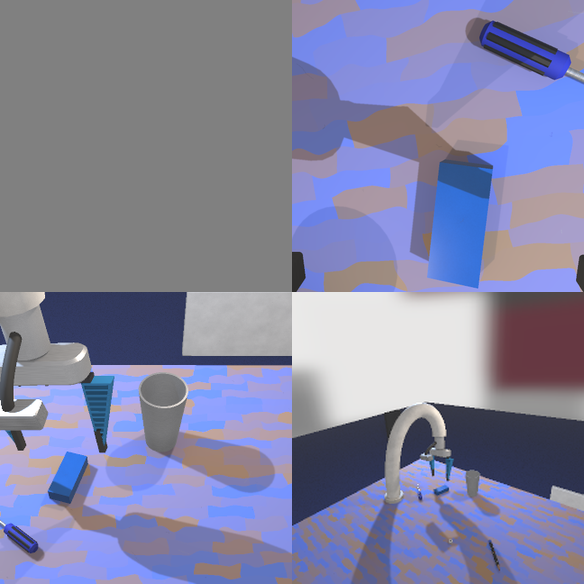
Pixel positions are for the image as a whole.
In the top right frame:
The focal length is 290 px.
3D distance between the screwdriver at column 556, row 65 and the block at column 459, row 222	10.5 cm
distance camera to the block at column 459, row 222	17.1 cm
depth reading for the screwdriver at column 556, row 65	15.9 cm
estimated 3D distance, point column 348, row 232 to point column 308, row 244	3.5 cm
